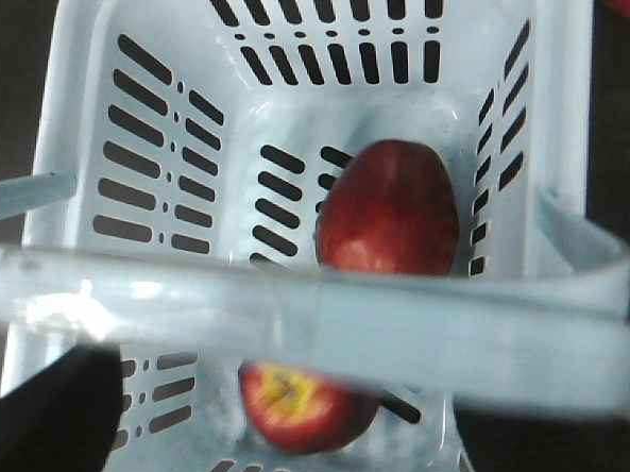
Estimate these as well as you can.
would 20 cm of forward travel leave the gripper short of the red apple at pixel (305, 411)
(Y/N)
N
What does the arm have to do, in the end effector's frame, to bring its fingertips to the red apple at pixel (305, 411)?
Move the gripper 0.009 m to the right, 0.095 m down and 0.101 m forward.
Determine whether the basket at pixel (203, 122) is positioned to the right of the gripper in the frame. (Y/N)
N
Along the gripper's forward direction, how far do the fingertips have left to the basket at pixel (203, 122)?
Estimated 0.219 m.
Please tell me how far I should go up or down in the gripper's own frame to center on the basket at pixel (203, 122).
The gripper's vertical error to the basket at pixel (203, 122), expressed in its own frame, is 0.022 m up.
